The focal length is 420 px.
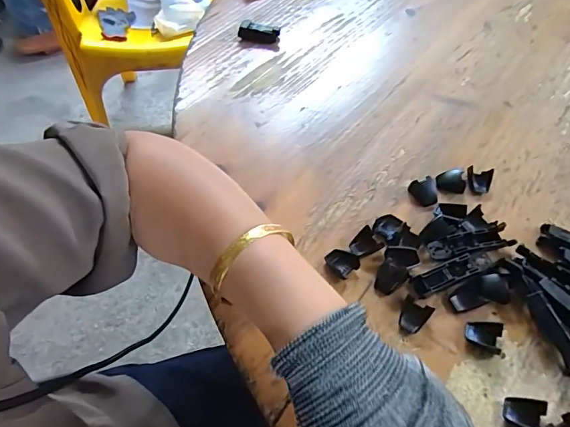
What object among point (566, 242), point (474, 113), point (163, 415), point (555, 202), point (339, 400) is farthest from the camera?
point (163, 415)

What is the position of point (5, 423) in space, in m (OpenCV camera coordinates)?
(-0.147, 0.110, 0.222)

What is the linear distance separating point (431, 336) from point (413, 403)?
109mm

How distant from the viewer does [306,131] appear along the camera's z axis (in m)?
0.39

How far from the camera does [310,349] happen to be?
7.28 inches

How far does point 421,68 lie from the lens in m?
0.45

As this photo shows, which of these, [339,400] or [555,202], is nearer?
[339,400]

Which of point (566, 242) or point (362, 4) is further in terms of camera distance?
point (362, 4)

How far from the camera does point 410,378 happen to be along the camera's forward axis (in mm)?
191

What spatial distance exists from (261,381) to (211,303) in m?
0.06

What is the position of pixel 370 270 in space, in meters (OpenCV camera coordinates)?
(0.063, 0.041, 0.306)

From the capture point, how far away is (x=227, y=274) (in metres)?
0.23

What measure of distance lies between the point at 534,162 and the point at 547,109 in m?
0.08

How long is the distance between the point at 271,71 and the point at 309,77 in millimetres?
41

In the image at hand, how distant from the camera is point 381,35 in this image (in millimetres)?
486

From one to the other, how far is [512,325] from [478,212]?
88 millimetres

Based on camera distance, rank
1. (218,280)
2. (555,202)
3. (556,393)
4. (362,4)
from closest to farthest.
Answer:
(218,280), (556,393), (555,202), (362,4)

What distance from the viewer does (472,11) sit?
0.52 meters

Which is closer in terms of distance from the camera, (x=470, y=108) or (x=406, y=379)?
(x=406, y=379)

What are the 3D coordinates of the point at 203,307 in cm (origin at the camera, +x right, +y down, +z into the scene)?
(-22.2, 25.5, 114.3)

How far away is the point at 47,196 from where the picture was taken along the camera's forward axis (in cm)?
22.6

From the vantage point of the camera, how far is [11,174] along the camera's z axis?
219mm

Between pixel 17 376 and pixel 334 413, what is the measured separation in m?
0.18
